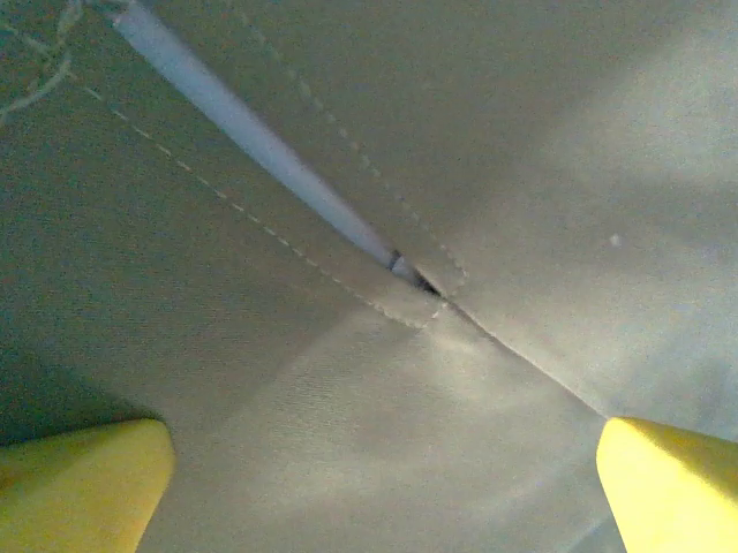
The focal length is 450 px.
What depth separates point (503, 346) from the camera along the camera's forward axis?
135 millimetres

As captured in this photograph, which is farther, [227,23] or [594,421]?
[594,421]

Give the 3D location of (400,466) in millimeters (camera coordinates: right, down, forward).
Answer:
(10, 57, 135)

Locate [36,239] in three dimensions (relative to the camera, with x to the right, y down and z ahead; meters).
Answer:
(-0.050, -0.006, 0.066)

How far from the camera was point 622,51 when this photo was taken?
0.108 metres

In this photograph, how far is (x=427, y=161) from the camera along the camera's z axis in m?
0.094

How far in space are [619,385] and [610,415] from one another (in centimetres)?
1.7

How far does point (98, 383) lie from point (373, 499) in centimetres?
8.9

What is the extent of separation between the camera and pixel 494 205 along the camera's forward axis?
4.28 inches

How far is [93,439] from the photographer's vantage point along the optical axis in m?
0.078

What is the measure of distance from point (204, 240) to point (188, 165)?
0.044ft

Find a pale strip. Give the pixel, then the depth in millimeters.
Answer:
(249, 131), 75 millimeters

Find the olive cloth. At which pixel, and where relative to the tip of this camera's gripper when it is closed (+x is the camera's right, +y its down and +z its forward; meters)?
(484, 150), offset (0.025, -0.062, 0.007)

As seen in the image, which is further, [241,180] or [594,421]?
[594,421]

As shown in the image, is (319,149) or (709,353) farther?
(709,353)

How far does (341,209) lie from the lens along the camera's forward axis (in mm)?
89

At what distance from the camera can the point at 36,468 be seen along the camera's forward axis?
0.069 meters

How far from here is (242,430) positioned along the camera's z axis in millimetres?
100

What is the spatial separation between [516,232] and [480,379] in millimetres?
47
